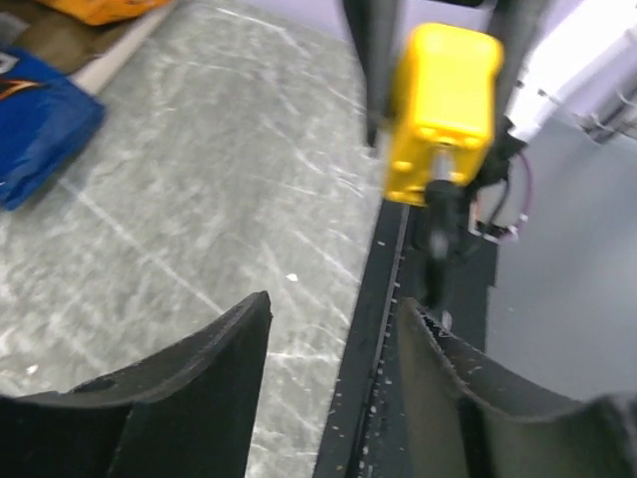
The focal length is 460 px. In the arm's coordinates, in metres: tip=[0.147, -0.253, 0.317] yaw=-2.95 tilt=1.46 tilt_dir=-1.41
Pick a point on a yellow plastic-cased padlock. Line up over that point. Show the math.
Yellow plastic-cased padlock: pixel (448, 66)
Where the gripper would land: (257, 454)
Error right in the picture ≈ 0.017 m
Error up in the picture ≈ 0.047 m
Picture right, in the arm's axes = (cos(yaw), sin(yaw)) = (cos(-2.95), sin(-2.95)) = (-0.982, -0.190)
Picture up, in the arm's axes = (-sin(yaw), cos(yaw)) = (0.190, -0.982)
Move = error right × picture right + error up × picture up = 0.017 × (-0.982, -0.190) + 0.047 × (0.190, -0.982) = (-0.008, -0.049) m
Target = tip + move = (0.147, -0.253) + (-0.008, -0.049) = (0.139, -0.302) m
Length of the move = √((-0.008)² + (-0.049)²) = 0.050 m
Lined up to begin with (within 0.02 m)? 0.050 ≥ 0.02, so no
